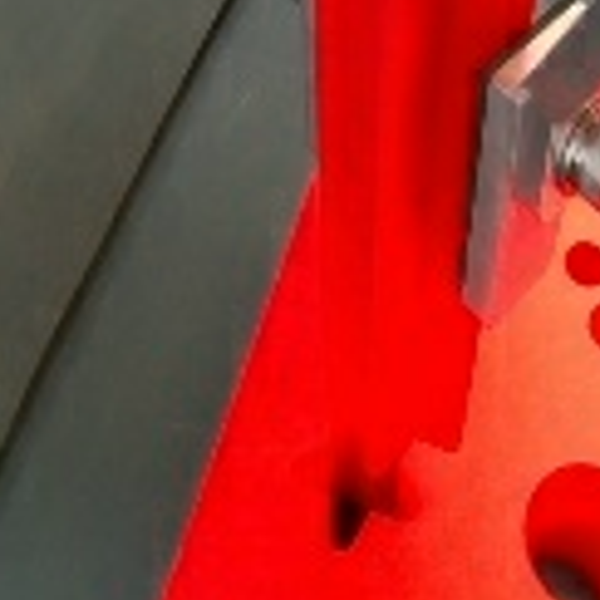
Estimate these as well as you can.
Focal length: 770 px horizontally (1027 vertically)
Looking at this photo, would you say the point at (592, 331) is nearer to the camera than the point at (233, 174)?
yes

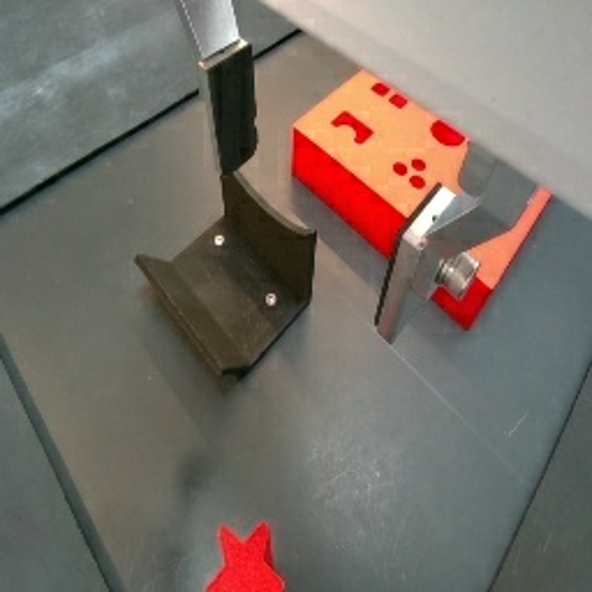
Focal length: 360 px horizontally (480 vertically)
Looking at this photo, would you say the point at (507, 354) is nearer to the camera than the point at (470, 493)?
no

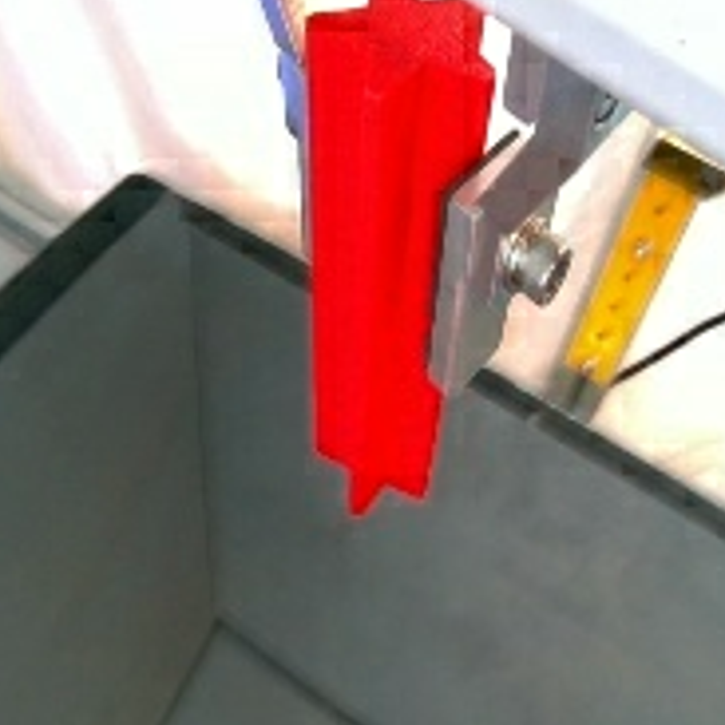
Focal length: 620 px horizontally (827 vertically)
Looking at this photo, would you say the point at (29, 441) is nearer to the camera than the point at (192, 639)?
yes

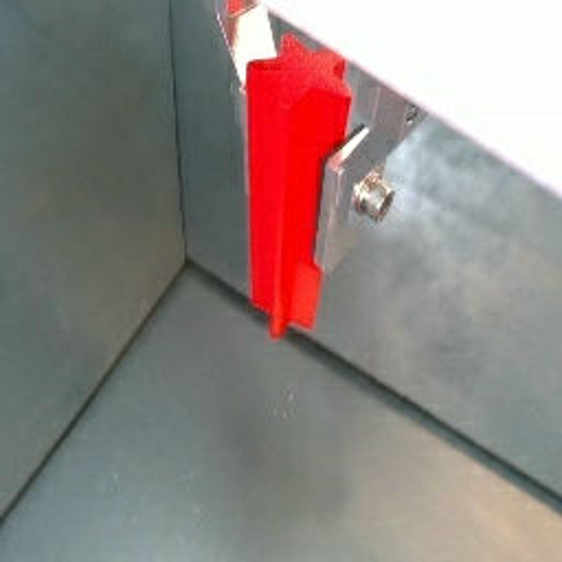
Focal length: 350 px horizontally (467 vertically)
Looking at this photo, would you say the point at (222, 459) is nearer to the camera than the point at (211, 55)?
yes

